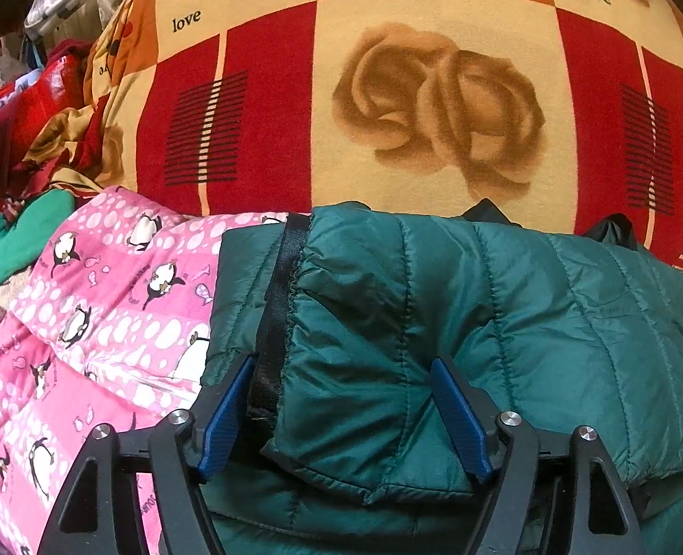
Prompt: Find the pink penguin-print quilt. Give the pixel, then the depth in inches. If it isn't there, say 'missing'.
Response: column 110, row 339, 7.2 inches

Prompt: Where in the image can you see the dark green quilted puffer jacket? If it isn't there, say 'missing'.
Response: column 512, row 321

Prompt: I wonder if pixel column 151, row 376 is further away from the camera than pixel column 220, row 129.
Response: no

